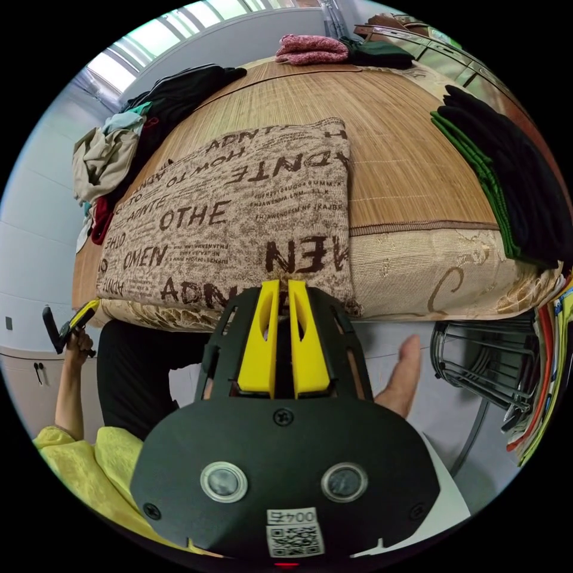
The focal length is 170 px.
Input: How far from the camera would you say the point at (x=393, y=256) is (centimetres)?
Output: 13.7 cm
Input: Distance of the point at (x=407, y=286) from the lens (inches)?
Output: 5.6 in
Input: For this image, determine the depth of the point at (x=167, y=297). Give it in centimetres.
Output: 16.3 cm
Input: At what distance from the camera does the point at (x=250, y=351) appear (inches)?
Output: 2.8 in
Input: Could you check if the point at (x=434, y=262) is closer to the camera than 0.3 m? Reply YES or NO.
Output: YES
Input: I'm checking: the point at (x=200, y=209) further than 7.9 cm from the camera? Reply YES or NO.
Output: YES
